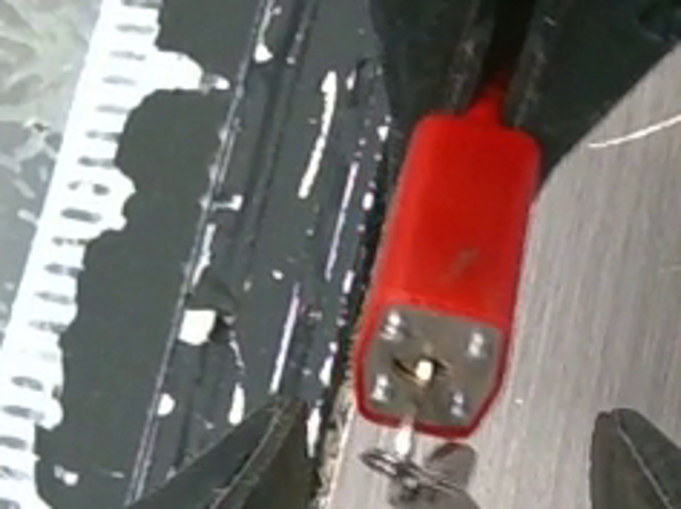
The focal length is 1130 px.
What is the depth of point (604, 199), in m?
0.399
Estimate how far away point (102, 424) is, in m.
0.408
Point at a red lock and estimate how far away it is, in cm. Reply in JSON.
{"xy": [432, 352], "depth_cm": 13.8}
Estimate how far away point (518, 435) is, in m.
0.385
